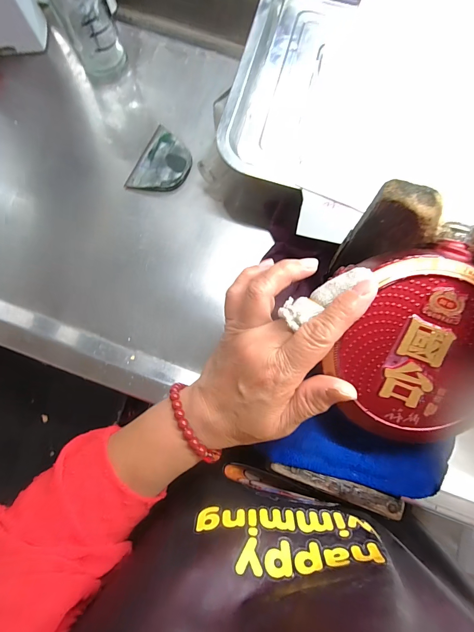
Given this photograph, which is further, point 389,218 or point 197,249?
point 197,249

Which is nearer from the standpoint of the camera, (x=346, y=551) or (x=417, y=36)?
(x=346, y=551)

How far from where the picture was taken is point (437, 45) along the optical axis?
35.2cm

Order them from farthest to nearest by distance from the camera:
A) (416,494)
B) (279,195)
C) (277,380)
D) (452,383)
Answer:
(279,195) → (416,494) → (452,383) → (277,380)

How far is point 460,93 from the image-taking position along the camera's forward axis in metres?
0.356

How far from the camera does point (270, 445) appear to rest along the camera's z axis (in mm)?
273

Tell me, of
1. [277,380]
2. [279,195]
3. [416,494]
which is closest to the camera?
[277,380]

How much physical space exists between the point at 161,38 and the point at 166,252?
0.959ft

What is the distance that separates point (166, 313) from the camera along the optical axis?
0.345 metres

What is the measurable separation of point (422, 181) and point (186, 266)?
1.064 ft

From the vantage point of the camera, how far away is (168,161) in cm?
36.5

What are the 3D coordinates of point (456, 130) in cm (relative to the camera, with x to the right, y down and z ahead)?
(25.7, -21.7, 37.2)

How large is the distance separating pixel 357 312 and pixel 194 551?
18.6 cm

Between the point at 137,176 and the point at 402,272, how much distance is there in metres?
0.303

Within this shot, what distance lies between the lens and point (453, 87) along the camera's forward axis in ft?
1.169

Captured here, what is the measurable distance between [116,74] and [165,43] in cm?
7.5

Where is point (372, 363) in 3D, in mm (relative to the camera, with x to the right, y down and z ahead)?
(95, 33, 223)

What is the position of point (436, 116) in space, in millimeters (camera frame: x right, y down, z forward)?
(231, -231, 368)

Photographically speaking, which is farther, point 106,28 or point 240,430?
point 106,28

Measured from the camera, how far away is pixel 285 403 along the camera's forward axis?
204 mm

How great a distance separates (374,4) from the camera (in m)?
0.344

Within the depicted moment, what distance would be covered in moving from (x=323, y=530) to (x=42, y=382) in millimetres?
521

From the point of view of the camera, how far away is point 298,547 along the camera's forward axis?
0.706 ft
